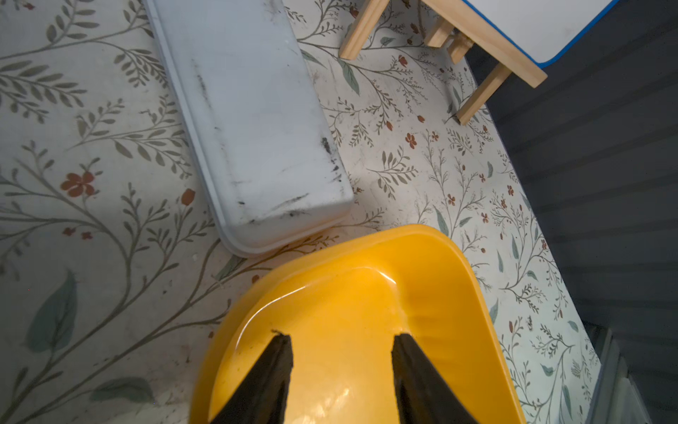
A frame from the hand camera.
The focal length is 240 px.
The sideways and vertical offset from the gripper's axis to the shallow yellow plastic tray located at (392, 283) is 44 millimeters to the right and 49 millimeters down.
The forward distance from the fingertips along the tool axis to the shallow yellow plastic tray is 86 millimeters.
